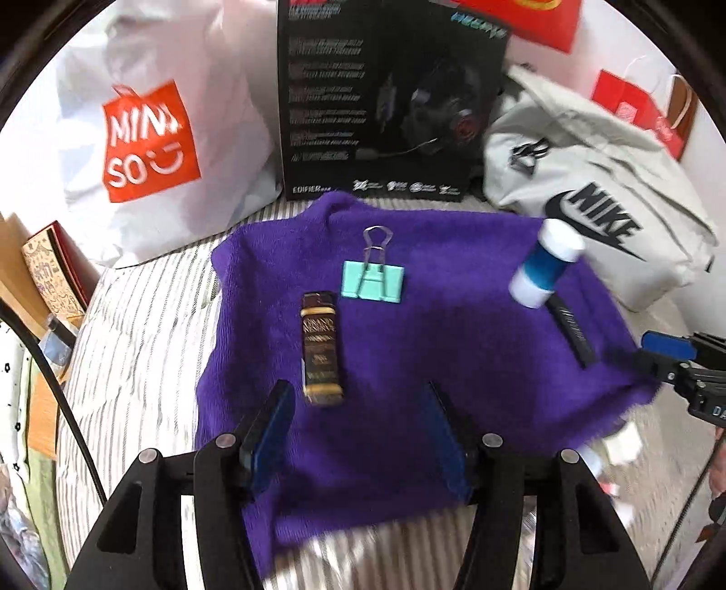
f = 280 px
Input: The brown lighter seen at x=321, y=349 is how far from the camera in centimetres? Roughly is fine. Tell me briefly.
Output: Around 17 cm.
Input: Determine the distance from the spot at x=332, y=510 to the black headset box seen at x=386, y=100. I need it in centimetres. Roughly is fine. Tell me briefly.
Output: Close to 30 cm.
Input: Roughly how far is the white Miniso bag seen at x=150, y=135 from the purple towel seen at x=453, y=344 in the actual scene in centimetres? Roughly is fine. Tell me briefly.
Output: Around 25 cm.
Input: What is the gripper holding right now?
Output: Nothing, it's empty.
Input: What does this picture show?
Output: A robot gripper's view of a purple cloth on a striped surface, with a few small items on the cloth and shopping bags and a black box behind it.
